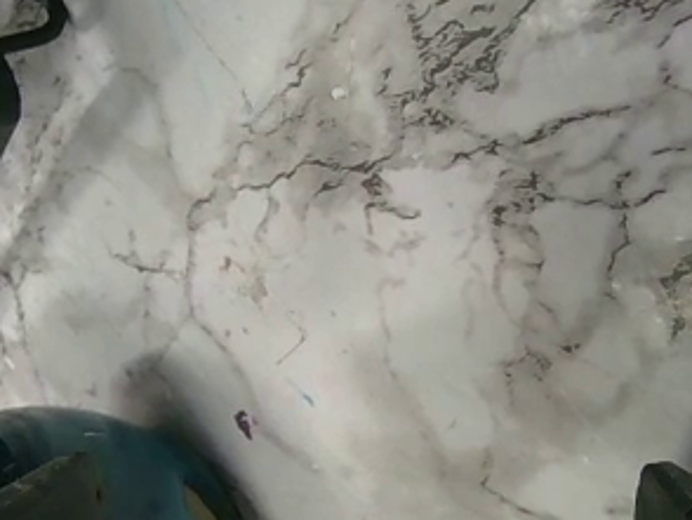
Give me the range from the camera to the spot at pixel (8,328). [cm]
37.2 cm
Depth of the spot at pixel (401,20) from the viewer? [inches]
6.2 in
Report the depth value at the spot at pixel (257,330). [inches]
9.1 in
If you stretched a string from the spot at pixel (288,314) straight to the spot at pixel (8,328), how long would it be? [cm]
19.5 cm
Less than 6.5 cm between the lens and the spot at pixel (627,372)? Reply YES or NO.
NO
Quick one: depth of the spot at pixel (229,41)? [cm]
19.5 cm
